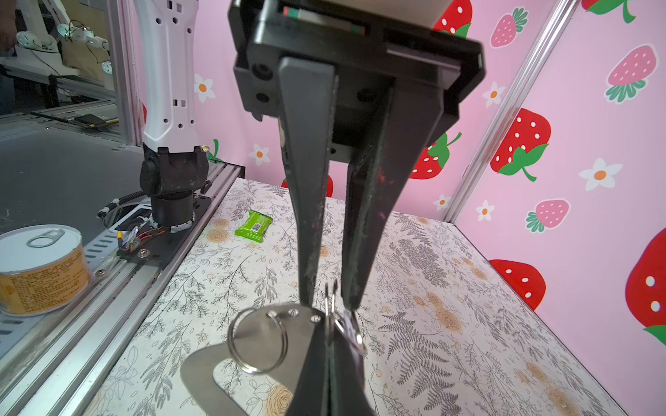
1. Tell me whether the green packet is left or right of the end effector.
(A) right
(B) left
B
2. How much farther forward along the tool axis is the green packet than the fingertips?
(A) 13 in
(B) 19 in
A
